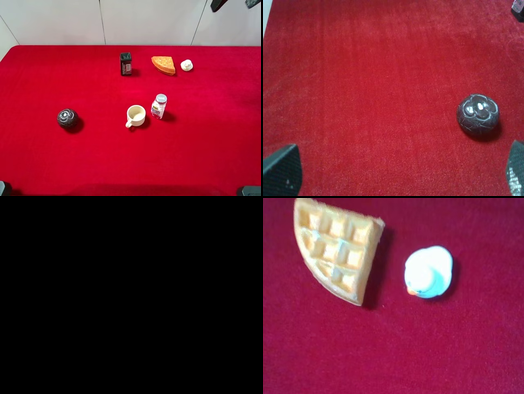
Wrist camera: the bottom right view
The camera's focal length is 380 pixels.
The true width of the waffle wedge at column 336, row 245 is 73 mm.
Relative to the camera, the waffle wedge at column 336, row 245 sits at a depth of 357 mm.
